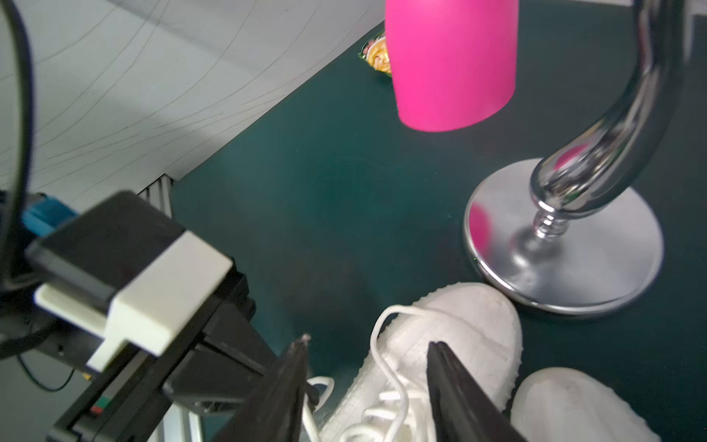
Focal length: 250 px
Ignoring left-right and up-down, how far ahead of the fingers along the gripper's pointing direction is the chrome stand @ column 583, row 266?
Around 4.1 inches forward.
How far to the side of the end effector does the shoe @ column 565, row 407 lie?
Best guess: 5.3 inches right.
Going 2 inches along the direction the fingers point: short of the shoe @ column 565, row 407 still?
No.
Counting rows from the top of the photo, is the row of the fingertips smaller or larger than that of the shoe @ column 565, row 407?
The row number is smaller for the fingertips.
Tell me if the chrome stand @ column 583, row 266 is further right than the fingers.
Yes.
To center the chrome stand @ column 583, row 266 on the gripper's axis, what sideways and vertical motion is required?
It's 7.3 inches right and 1.5 inches down.
